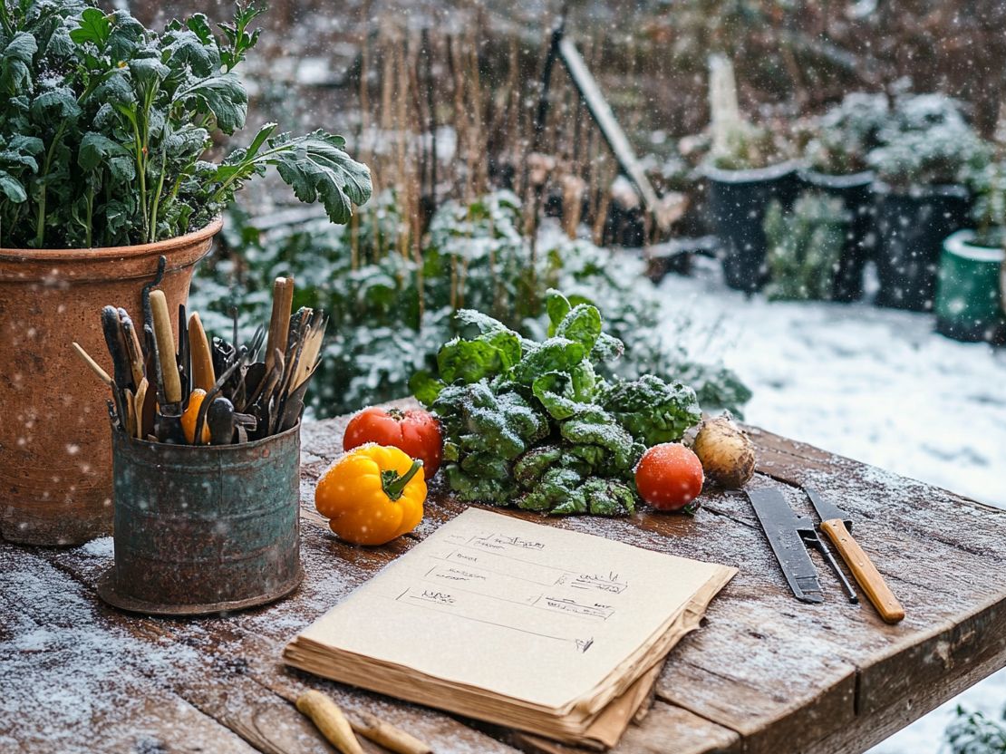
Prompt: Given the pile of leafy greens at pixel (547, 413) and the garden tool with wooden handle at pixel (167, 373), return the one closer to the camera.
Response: garden tool with wooden handle

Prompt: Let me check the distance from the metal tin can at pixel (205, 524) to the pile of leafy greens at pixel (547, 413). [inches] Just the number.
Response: 14.0

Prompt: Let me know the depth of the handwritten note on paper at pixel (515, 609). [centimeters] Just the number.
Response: 121.5

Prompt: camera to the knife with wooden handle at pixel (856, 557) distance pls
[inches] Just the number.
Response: 52.2

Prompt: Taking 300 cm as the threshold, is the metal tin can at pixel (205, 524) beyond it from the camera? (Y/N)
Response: N

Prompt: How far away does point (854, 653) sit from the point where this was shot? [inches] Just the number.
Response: 47.2

